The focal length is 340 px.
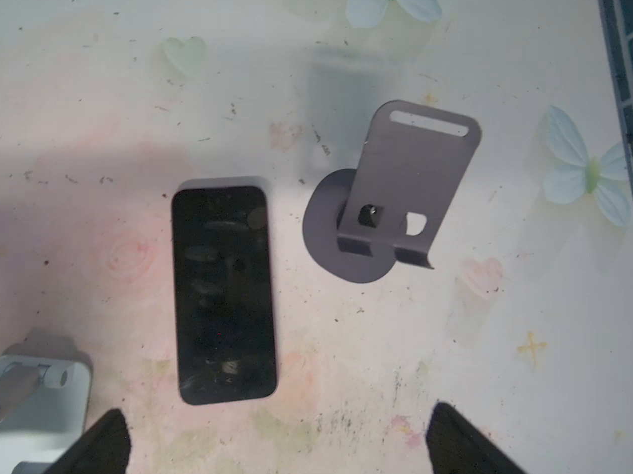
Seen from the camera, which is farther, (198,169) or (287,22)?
(287,22)

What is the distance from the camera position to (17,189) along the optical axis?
0.223 meters

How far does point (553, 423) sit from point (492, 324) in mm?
87

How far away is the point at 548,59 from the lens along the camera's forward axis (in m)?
0.339

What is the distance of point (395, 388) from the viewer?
0.273 metres

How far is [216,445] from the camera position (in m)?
0.238

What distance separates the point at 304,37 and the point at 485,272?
0.783 ft

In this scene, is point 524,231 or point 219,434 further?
point 524,231

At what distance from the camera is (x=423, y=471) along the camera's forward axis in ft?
0.892

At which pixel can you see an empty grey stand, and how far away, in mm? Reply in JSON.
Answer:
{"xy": [393, 197], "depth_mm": 206}

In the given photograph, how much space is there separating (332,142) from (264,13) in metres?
0.119

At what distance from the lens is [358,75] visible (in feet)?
0.968

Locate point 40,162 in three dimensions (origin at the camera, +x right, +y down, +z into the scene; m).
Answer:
(-0.208, -0.052, 0.228)

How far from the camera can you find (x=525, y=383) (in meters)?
0.300

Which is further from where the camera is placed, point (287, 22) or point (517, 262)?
point (517, 262)

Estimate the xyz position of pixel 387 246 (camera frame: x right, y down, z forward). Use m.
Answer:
(0.043, 0.005, 0.220)

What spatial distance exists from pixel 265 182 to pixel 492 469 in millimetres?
223

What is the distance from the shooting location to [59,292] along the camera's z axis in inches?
8.79
